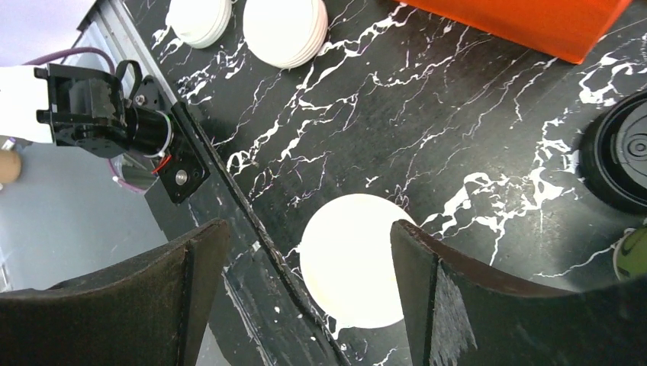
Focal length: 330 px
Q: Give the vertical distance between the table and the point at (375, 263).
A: roughly 4.4 inches
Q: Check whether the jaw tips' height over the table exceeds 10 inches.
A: no
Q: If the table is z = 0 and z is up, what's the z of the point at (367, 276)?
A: roughly 4.4 inches
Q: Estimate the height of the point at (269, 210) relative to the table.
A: roughly 0.0 inches
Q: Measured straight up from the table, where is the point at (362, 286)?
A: roughly 4.4 inches
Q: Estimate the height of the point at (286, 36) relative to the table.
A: roughly 1.4 inches
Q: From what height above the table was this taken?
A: roughly 12.7 inches
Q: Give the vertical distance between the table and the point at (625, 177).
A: roughly 1.4 inches
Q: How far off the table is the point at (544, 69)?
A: roughly 0.0 inches
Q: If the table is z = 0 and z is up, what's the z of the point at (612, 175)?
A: roughly 1.1 inches
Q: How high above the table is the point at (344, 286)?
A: roughly 4.4 inches
